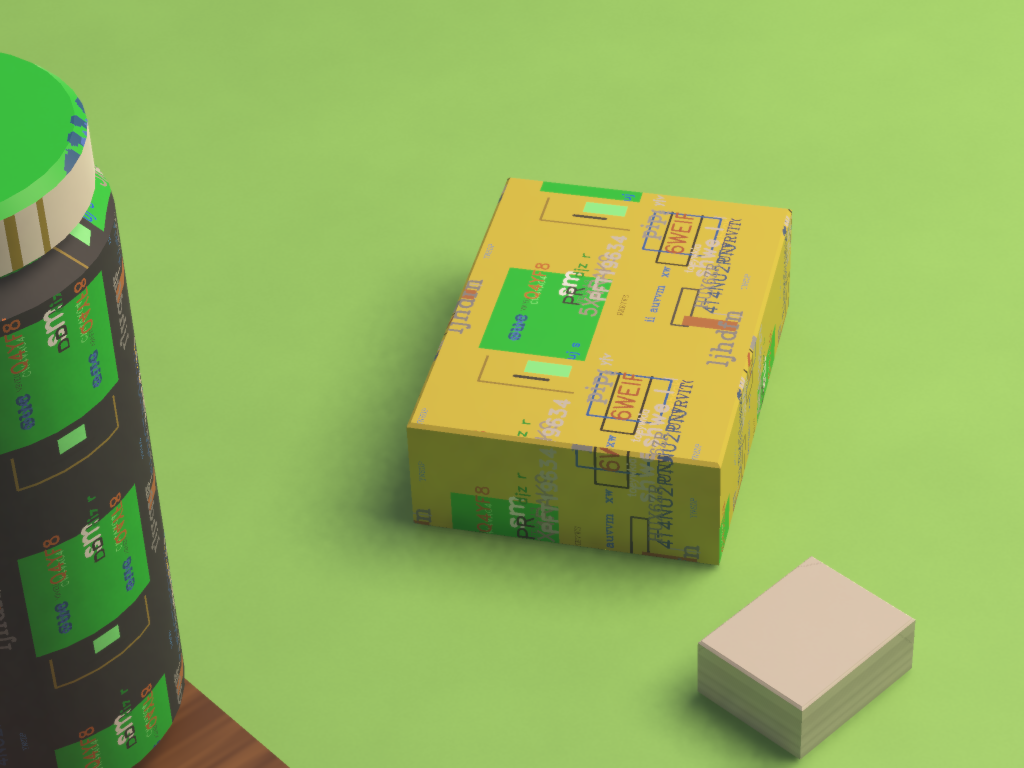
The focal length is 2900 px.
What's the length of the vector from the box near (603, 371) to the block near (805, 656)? ~84 millimetres
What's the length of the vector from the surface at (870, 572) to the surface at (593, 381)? ~72 millimetres
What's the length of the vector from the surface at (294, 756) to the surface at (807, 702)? ~103 millimetres
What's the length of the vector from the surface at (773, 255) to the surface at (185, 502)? ~143 millimetres
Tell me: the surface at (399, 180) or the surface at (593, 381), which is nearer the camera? the surface at (593, 381)
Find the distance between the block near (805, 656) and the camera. ~579 millimetres
